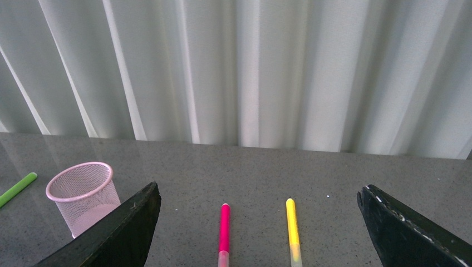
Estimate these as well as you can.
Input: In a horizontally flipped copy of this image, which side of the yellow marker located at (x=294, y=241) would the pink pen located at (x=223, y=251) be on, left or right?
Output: right
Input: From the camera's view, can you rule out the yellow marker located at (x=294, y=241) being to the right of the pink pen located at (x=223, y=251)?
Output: no
